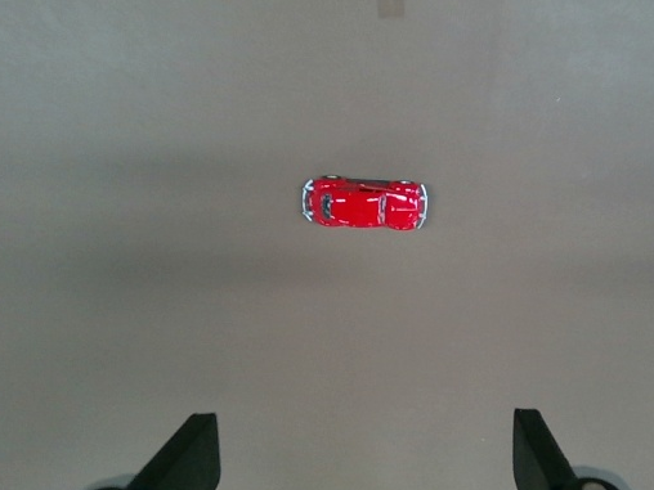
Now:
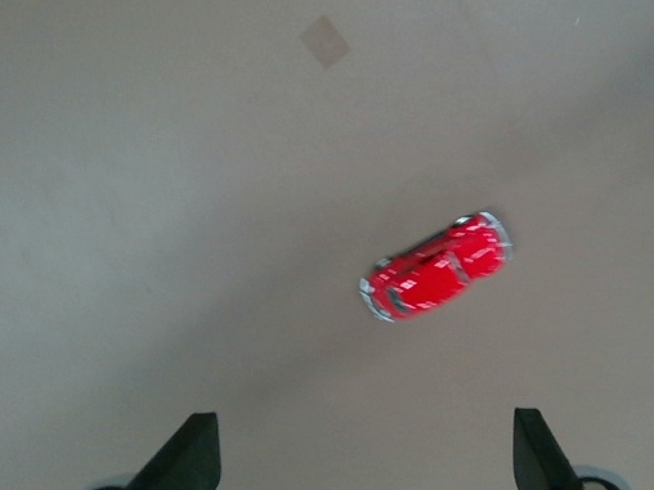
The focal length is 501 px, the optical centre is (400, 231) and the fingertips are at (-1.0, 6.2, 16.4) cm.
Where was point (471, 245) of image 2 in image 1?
[401, 200]
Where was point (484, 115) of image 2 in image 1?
[463, 119]
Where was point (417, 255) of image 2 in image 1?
[360, 184]
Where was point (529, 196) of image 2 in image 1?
[458, 194]
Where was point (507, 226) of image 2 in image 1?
[430, 206]
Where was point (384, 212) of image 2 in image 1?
[354, 142]
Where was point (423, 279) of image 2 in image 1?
[353, 202]
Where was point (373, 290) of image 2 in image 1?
[312, 189]
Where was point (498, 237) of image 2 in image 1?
[421, 208]
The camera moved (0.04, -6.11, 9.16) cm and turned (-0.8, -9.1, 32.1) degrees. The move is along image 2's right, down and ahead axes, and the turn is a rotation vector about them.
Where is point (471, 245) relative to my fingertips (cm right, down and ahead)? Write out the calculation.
Match in image 1: (401, 200)
Lens distortion: small
With the camera's turn undone = (401, 200) rotated by (0.8, 9.1, -32.1) degrees = (458, 175)
Parallax in y = 175 - 245 = -70 px
Pixels from centre = 175 - 231 = -56 px
Depth = (focal length * move down - pixels from centre * move ahead) / parallax = (501 * (-6.11) - (-56) * 9.16) / (-70) = (-3061.11 - (-512.96)) / (-70) = -2548.15 / (-70) = 36.4 cm
Right of the camera = (x - centre x) * depth / focal length = (471 - 400) * 36.4 / 501 = 5.2 cm
Down from the camera = (y - centre y) * depth / focal length = (245 - 231) * 36.4 / 501 = 1.0 cm
Offset = (right, down, depth) - fingertips = (5.2, 1.0, 36.4) - (-1.0, 6.2, 16.4) = (6.2, -5.2, 20.0) cm
Would the fingertips close on that exact spot? no
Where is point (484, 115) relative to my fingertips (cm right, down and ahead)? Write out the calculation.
Match in image 1: (463, 119)
Lens distortion: small
With the camera's turn undone = (463, 119) rotated by (0.8, 9.1, -32.1) degrees = (468, 71)
Parallax in y = 71 - 115 = -44 px
Pixels from centre = 71 - 231 = -160 px
Depth = (focal length * move down - pixels from centre * move ahead) / parallax = (501 * (-6.11) - (-160) * 9.16) / (-44) = (-3061.11 - (-1465.6)) / (-44) = -1595.51 / (-44) = 36.3 cm
Right of the camera ≈ 6.1 cm
Down from the camera ≈ -8.5 cm
Offset = (right, down, depth) - fingertips = (6.1, -8.5, 36.3) - (-1.0, 6.2, 16.4) = (7.1, -14.7, 19.9) cm
Would the fingertips close on that exact spot? no
